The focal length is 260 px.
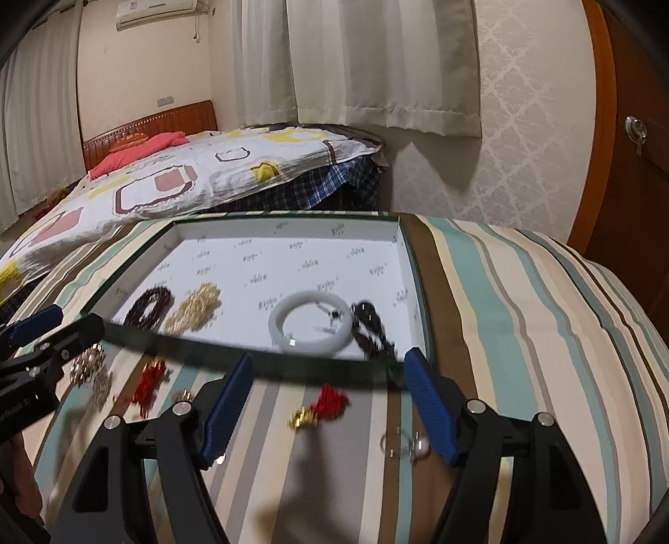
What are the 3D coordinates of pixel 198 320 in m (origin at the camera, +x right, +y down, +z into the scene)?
(-0.125, 0.043, 0.214)

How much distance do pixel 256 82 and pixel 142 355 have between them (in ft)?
4.860

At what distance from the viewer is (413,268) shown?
231 mm

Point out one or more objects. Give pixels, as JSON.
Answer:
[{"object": "dark cord necklace", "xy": [372, 325]}]

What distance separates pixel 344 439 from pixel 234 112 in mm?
2508

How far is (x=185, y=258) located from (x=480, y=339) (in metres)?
0.356

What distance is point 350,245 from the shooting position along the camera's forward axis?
1.060 feet

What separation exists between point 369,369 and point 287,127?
1.276 m

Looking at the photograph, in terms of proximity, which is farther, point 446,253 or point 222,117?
point 222,117

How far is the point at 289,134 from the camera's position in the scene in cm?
95.5

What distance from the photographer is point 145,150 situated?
4.947 feet

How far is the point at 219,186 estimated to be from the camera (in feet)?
2.146

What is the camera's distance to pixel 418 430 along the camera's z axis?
0.139m

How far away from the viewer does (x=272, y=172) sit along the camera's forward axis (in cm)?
72.3

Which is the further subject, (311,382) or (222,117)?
(222,117)

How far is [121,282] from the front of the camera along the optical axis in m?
0.242

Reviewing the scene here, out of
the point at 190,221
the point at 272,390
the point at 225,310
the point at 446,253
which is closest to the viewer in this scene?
the point at 272,390

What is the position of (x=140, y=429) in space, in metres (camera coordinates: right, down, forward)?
(-0.065, 0.052, 0.058)
